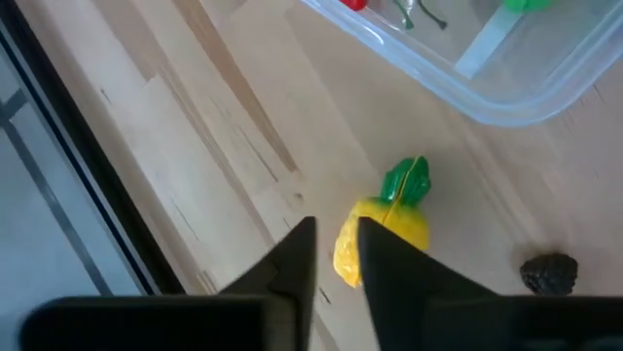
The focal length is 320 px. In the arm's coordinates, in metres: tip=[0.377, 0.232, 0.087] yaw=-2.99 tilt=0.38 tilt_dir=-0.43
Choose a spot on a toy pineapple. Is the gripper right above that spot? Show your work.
Toy pineapple: at (390, 209)
Where the gripper would land: (374, 194)
Offset right in the picture ≈ 0.010 m
Offset up in the picture ≈ -0.007 m
Picture right, in the arm's axes = (cos(yaw), sin(yaw)) = (cos(-2.99), sin(-2.99)) = (-0.989, -0.151)
Picture up, in the arm's axes = (-sin(yaw), cos(yaw)) = (0.151, -0.989)
Move = offset right × picture right + offset up × picture up = 0.010 × (-0.989, -0.151) + (-0.007) × (0.151, -0.989) = (-0.011, 0.005) m
Goal = tip + move = (0.377, 0.232) + (-0.011, 0.005) = (0.366, 0.237) m
Distance to move = √((-0.011)² + 0.005²) = 0.012 m
Lined up (within 0.02 m)? 0.012 < 0.02, so yes
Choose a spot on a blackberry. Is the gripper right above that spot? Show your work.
Blackberry: at (548, 272)
Where the gripper would land: (374, 194)
Offset right in the picture ≈ 0.093 m
Offset up in the picture ≈ -0.041 m
Picture right, in the arm's axes = (cos(yaw), sin(yaw)) = (cos(-2.99), sin(-2.99)) = (-0.989, -0.151)
Picture up, in the arm's axes = (-sin(yaw), cos(yaw)) = (0.151, -0.989)
Move = offset right × picture right + offset up × picture up = 0.093 × (-0.989, -0.151) + (-0.041) × (0.151, -0.989) = (-0.098, 0.027) m
Goal = tip + move = (0.377, 0.232) + (-0.098, 0.027) = (0.279, 0.259) m
Distance to move = √((-0.098)² + 0.027²) = 0.102 m
Lined up (within 0.02 m)? 0.102 ≥ 0.02, so no
